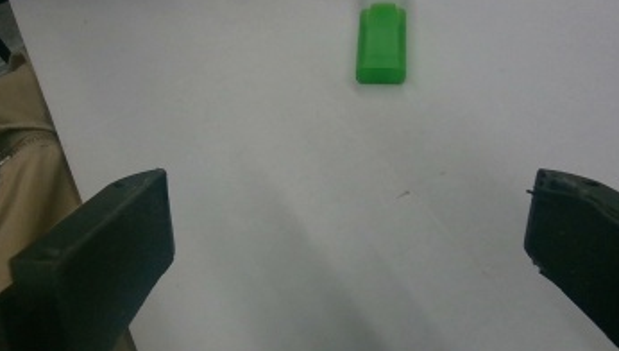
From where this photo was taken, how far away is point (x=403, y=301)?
roughly 14.5 cm
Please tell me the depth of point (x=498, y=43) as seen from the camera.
roughly 19.2 cm
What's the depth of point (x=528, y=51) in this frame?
roughly 18.8 cm
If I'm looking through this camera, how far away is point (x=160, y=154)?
roughly 18.9 cm
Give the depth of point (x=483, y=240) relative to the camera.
roughly 15.1 cm
